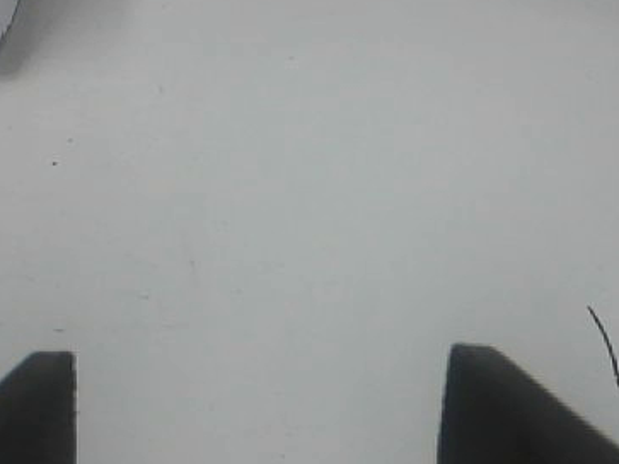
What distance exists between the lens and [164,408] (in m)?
0.394

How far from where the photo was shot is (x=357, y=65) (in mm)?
553

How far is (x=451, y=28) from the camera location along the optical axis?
0.582m

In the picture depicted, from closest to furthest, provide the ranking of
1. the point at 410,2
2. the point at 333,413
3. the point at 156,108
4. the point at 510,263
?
the point at 333,413
the point at 510,263
the point at 156,108
the point at 410,2

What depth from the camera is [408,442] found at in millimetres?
391

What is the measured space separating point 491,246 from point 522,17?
0.680ft

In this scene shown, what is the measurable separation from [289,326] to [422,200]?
11.3cm

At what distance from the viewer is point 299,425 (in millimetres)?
393

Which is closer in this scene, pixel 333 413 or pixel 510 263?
pixel 333 413

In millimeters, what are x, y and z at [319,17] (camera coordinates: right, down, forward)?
(7, -147, 582)

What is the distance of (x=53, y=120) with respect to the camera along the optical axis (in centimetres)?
50.5

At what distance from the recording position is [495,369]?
11.1 centimetres

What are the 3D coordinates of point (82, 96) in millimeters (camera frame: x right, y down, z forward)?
(-141, -84, 520)

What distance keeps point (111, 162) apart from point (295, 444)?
19.9 cm

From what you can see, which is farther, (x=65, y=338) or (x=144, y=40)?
(x=144, y=40)

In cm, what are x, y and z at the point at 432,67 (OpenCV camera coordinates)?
(8.0, -10.7, 55.6)

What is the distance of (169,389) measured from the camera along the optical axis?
0.399 meters

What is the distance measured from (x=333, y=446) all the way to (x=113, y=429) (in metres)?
0.099

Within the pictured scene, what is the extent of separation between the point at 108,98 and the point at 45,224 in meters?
0.104

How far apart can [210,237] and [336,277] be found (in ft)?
0.233

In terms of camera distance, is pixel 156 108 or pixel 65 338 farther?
pixel 156 108

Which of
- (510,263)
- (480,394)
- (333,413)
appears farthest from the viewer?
(510,263)

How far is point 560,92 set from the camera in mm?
545
